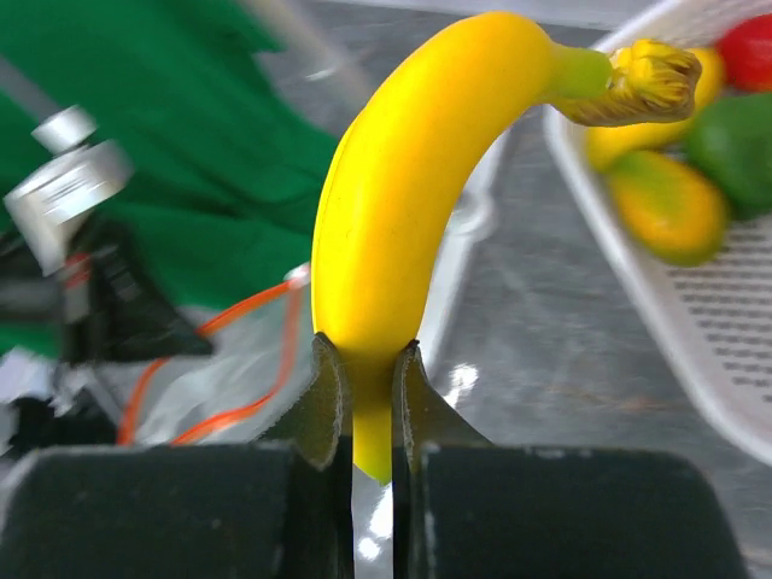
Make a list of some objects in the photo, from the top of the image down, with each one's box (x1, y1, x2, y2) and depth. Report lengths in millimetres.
- white plastic basket: [545, 0, 772, 464]; 374 mm
- green cloth: [0, 0, 335, 308]; 545 mm
- red tomato: [717, 14, 772, 92]; 377 mm
- yellow fruit: [585, 47, 725, 172]; 413 mm
- green avocado: [685, 93, 772, 221]; 345 mm
- yellow fruit: [606, 151, 730, 267]; 349 mm

